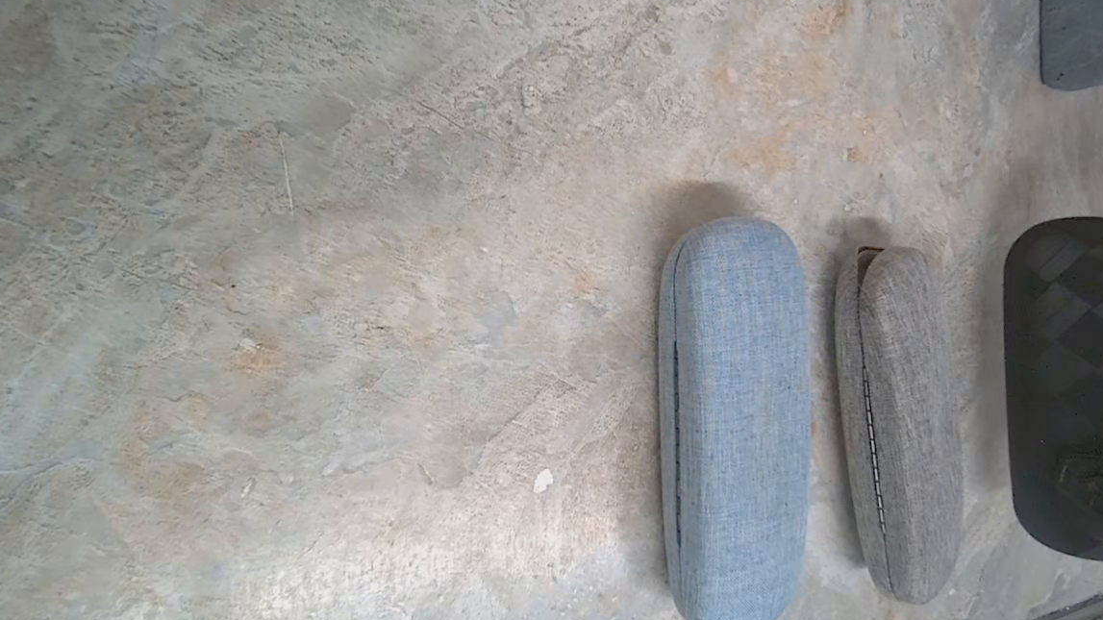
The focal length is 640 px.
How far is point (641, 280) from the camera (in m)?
0.26
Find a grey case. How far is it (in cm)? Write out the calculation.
Location: (900, 424)
Edge pixels: (888, 248), (914, 602)
Size in the image = sqrt((914 - 888)^2 + (602 - 248)^2) = 355 px
True size ≈ 15.3 cm
Distance from the camera = focal length * true size / size in the image = 640 * 15.3 / 355 = 27.6 cm
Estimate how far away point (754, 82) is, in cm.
27.5
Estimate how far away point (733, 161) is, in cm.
27.4
